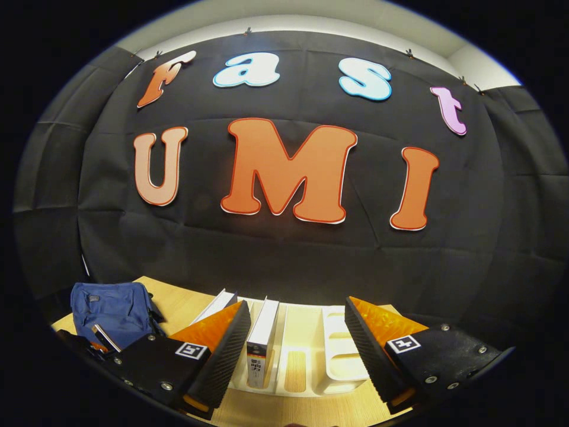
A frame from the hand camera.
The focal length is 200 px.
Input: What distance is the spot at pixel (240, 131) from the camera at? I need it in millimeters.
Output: 491
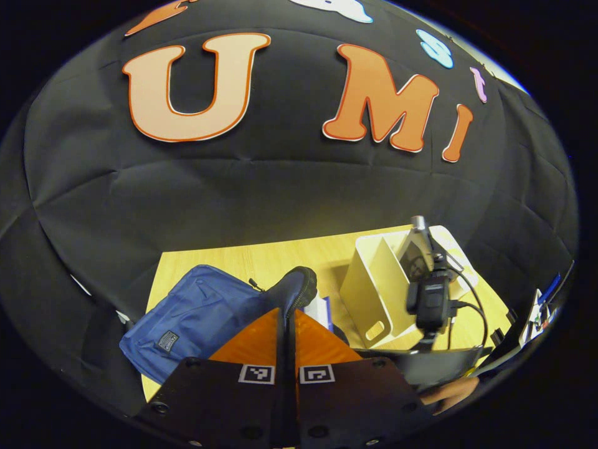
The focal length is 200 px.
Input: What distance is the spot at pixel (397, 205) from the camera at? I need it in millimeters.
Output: 689
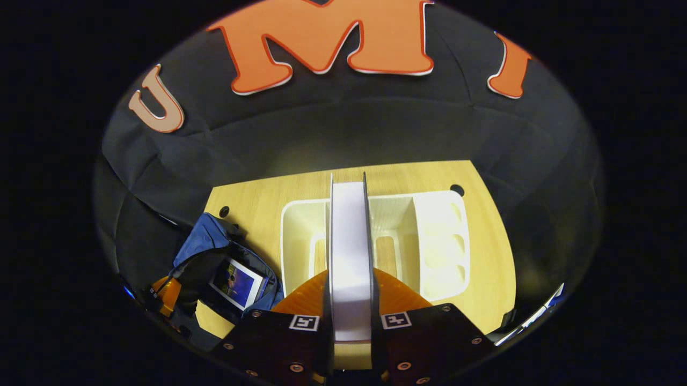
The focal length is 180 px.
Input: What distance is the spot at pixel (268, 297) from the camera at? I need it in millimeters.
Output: 337
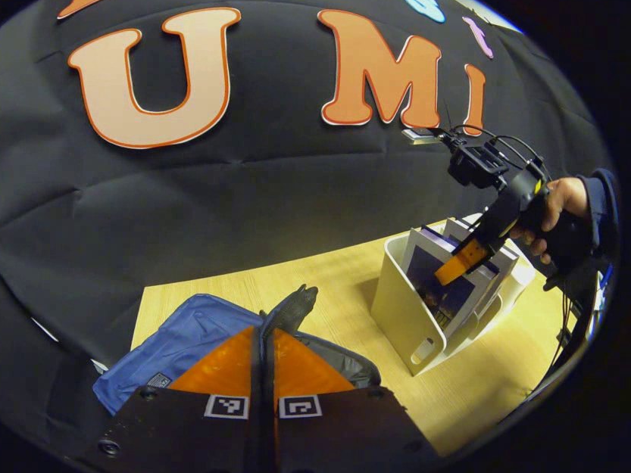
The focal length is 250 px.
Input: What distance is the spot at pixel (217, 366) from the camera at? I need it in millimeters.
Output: 88
